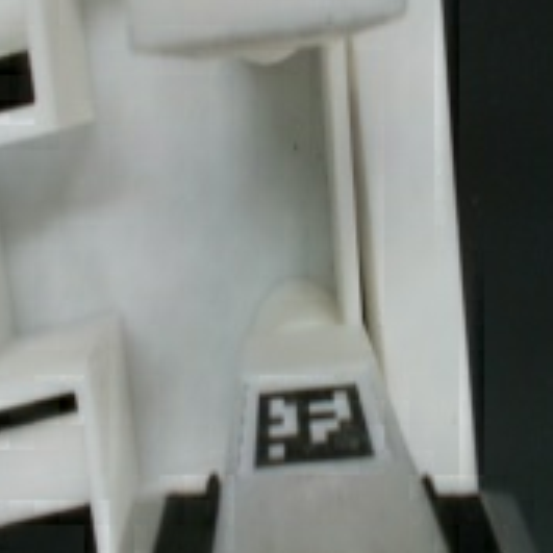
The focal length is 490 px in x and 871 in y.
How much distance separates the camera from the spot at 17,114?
4.6 inches
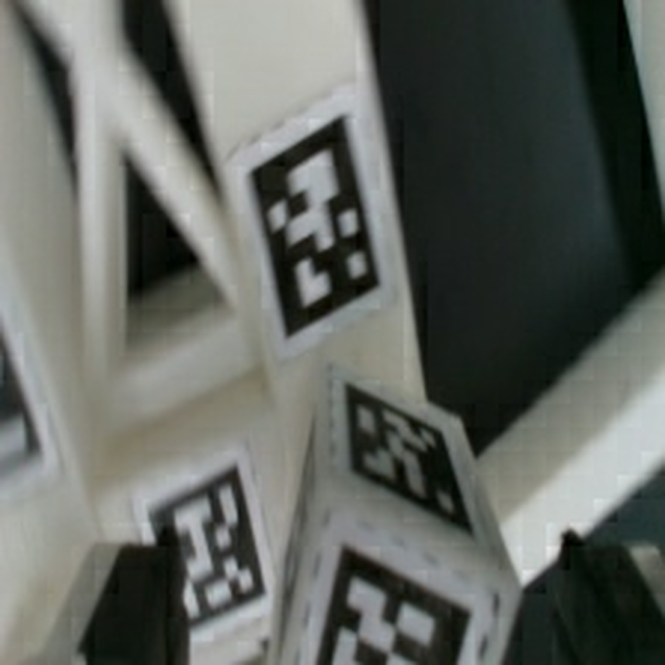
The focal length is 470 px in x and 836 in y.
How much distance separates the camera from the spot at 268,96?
4.1 inches
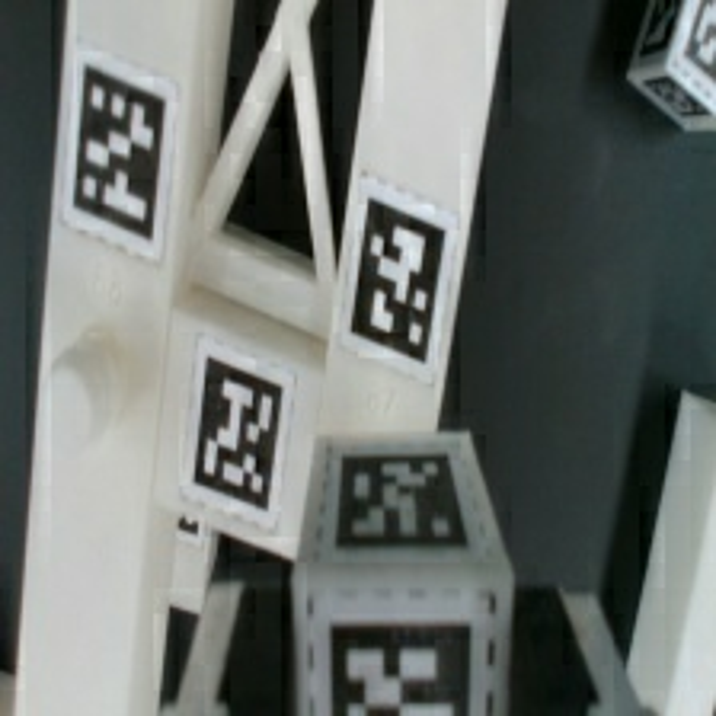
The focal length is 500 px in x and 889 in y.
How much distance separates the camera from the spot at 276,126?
8.6 inches
